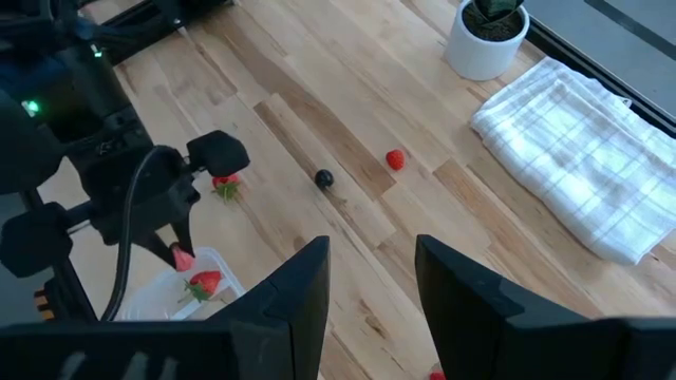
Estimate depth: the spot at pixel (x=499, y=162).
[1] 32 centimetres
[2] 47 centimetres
2
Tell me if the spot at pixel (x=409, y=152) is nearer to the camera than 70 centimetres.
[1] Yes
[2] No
1
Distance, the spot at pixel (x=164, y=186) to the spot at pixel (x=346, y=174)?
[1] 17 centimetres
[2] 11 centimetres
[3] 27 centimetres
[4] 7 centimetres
3
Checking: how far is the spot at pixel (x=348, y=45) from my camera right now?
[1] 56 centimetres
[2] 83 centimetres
1
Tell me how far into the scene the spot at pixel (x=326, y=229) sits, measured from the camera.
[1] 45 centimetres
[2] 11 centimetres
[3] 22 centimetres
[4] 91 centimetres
1
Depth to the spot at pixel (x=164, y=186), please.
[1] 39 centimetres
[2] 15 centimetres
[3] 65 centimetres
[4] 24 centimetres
4
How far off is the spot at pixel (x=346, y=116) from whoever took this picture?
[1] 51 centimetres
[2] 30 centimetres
1
